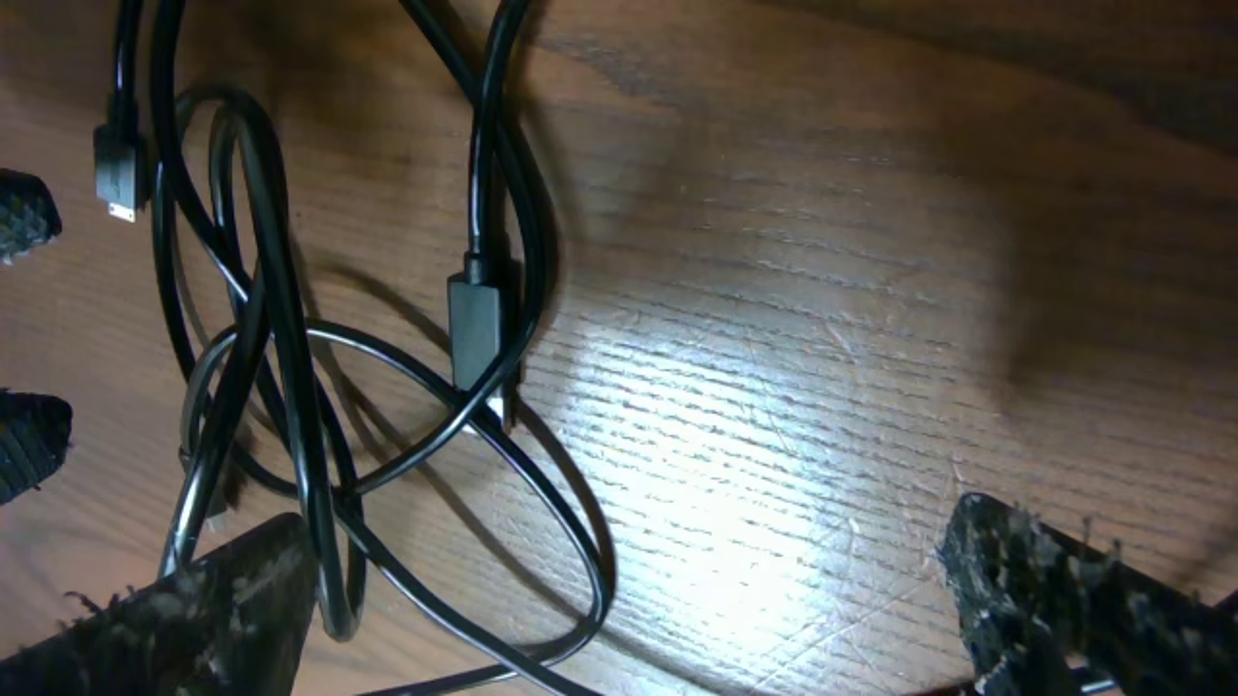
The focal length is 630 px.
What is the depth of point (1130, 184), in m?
0.094
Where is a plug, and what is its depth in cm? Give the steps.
Pixel: (118, 145)
Endpoints: (118, 127), (124, 220)
Size in the image = √((124 - 118)² + (220 - 127)²) = 93 px
Actual size ≈ 2.5 cm
Distance = focal length · actual size / size in the image = 630 · 2.5 / 93 = 16.9 cm
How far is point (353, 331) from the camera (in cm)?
15.6
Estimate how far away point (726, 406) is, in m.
0.129
